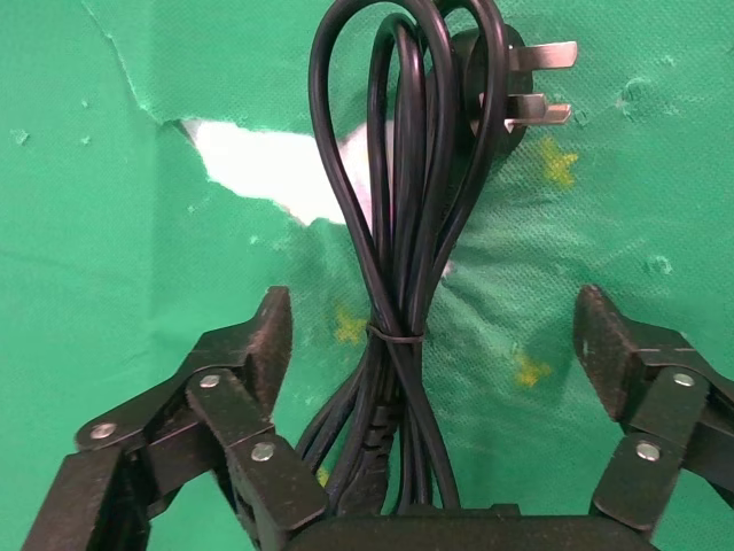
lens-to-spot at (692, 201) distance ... 6.0 in.
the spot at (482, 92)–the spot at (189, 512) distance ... 8.3 in.
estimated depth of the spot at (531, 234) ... 6.6 in.
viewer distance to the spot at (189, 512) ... 8.9 in.
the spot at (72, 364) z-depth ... 9.2 in.
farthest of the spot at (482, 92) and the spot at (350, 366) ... The spot at (350, 366).
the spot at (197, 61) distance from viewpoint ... 7.7 in.
